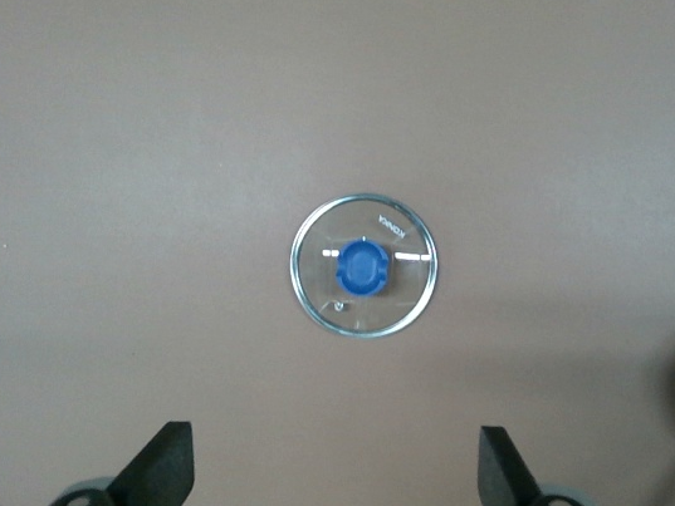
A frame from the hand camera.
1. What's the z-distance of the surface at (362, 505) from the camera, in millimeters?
Looks like 586 mm.
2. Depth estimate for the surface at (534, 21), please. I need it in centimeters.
The camera is 55.7 cm from the surface at (534, 21).
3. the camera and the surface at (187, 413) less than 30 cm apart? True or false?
false
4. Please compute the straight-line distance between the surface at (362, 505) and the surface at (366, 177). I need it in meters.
Around 0.400 m.
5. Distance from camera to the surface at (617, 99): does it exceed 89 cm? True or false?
false
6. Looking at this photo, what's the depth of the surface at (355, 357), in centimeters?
The depth is 58.4 cm.
